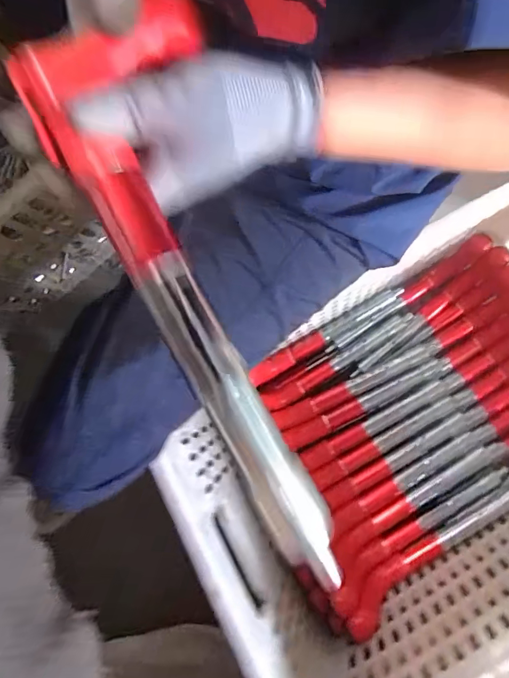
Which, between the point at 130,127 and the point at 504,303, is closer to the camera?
the point at 130,127

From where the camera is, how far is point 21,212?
62.1 centimetres

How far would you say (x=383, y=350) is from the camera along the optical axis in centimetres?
70.6

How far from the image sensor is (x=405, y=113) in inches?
9.30

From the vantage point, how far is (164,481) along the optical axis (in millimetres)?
500

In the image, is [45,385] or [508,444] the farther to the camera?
[508,444]

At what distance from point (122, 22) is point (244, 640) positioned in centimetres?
54.1

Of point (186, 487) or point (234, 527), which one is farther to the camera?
point (234, 527)

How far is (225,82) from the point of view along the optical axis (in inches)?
7.80

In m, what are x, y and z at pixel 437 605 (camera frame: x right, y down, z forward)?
(0.244, 0.341, 0.585)

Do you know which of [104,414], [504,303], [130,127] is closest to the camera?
[130,127]

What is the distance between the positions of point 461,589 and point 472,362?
1.044ft

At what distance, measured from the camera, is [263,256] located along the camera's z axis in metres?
0.374

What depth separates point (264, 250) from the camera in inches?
14.71

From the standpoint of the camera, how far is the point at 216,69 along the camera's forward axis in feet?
0.641

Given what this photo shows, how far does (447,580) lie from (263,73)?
679 millimetres

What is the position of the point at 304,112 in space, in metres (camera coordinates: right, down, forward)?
(0.028, -0.129, 0.215)

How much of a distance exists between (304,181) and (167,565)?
0.618 m

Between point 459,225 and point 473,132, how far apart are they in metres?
0.338

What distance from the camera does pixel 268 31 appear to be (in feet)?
0.628

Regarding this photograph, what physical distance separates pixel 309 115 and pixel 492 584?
2.028ft

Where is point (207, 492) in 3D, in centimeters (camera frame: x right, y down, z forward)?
(-5.1, 17.6, 54.9)

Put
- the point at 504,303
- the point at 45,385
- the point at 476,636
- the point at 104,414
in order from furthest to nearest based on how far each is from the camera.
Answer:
the point at 504,303 > the point at 476,636 > the point at 45,385 > the point at 104,414
